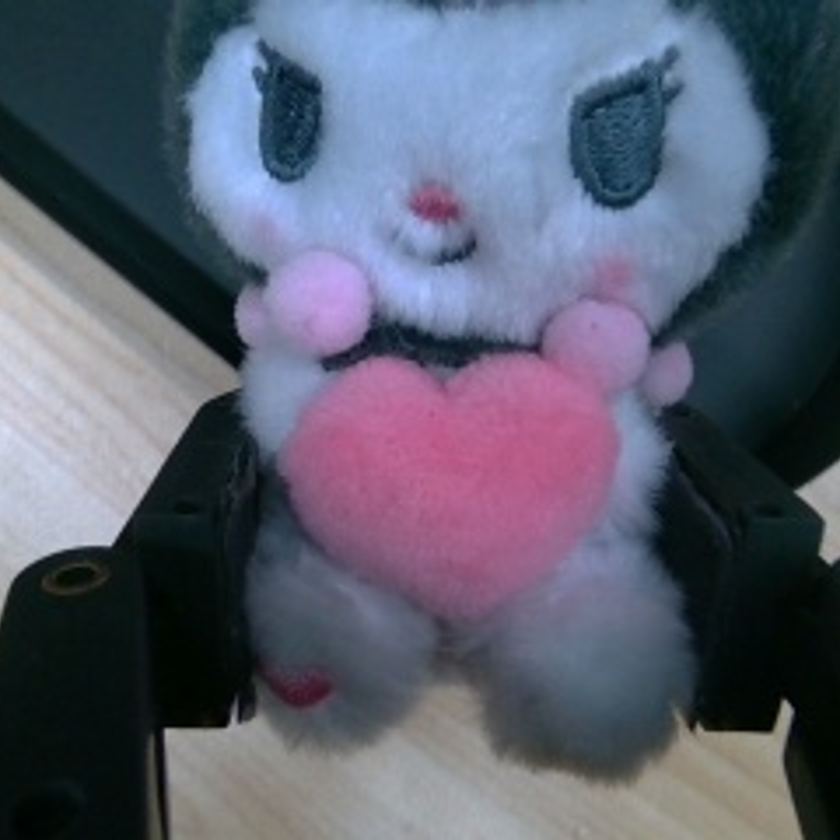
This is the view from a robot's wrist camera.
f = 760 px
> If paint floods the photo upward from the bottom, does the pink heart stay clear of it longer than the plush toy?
no
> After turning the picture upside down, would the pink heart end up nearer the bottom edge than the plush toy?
no
